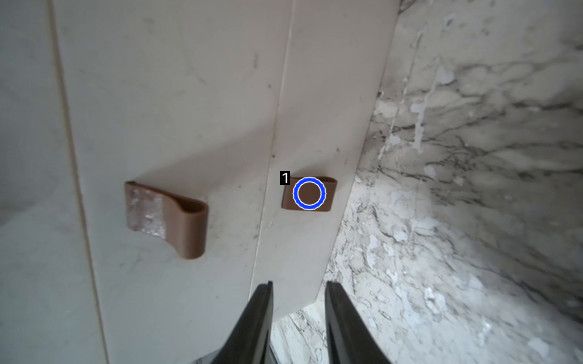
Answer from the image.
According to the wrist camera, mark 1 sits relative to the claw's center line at 2.3 centimeters up.
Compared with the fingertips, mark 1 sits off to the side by 0.9 centimeters to the right.
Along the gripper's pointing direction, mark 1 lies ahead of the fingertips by 5.1 centimeters.
